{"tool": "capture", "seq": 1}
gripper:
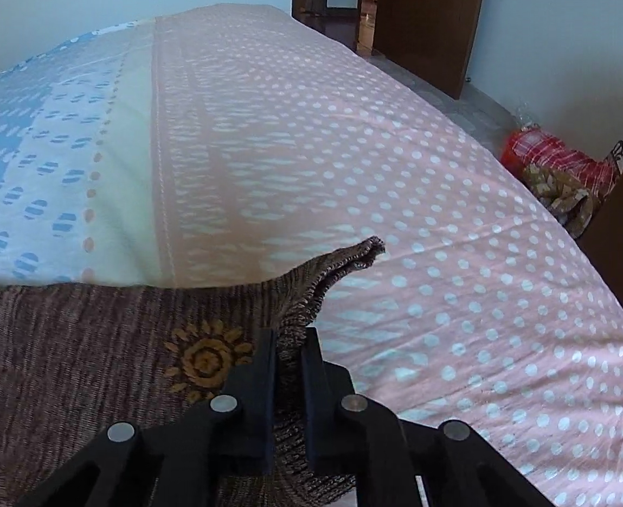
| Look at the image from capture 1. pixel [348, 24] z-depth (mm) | 3241 |
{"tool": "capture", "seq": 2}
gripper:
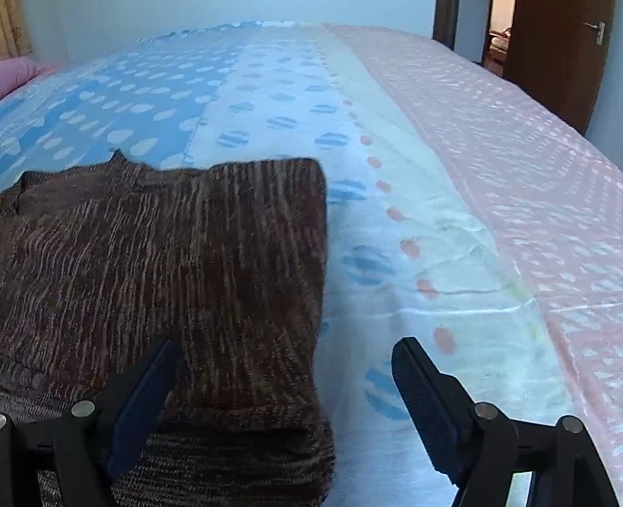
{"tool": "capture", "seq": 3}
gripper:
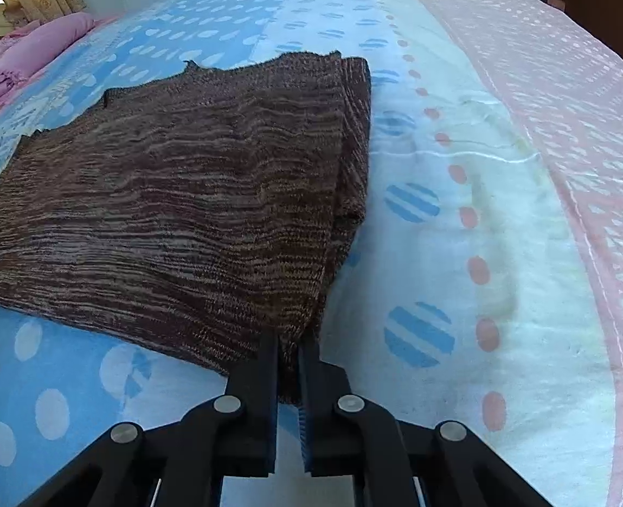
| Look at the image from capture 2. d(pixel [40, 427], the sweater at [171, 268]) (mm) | 116 |
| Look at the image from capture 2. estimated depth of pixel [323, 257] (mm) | 175 |
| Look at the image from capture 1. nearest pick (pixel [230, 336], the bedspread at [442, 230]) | pixel [230, 336] |
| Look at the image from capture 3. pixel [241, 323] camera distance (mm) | 134 |
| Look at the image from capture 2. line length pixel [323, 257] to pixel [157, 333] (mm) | 92 |
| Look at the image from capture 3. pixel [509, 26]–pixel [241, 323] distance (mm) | 493 |
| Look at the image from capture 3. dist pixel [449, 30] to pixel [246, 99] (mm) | 275 |
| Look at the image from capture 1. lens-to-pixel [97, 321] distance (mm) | 190 |
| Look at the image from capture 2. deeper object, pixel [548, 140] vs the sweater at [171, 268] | pixel [548, 140] |
